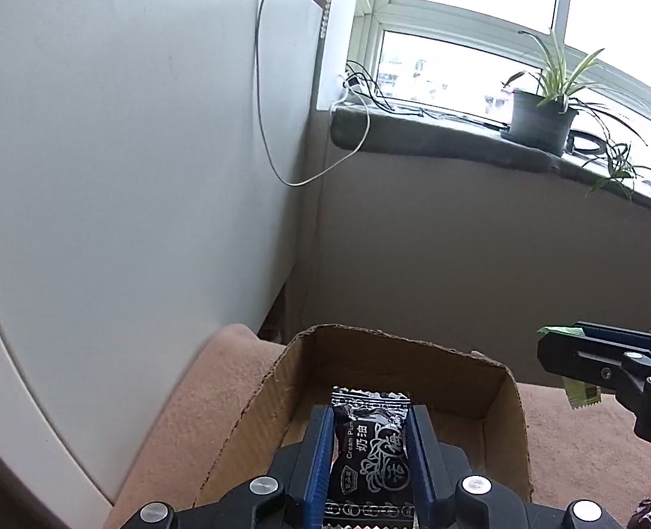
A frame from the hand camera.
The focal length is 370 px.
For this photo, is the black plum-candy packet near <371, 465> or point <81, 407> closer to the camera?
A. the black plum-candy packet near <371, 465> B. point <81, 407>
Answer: A
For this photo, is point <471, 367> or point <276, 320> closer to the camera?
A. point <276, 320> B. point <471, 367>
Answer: B
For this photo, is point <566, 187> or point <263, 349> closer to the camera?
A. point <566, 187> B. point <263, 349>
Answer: B
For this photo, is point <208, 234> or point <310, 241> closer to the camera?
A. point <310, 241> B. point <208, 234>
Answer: B
